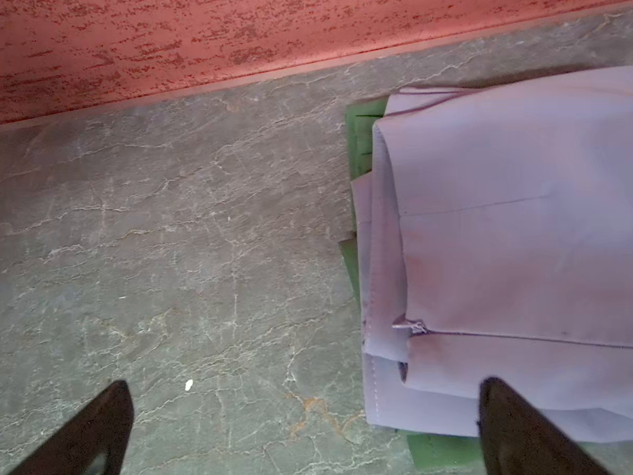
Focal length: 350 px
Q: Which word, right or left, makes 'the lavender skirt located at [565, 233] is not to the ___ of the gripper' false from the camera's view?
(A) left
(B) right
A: B
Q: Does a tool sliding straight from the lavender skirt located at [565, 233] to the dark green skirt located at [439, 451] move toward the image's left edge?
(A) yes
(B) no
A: A
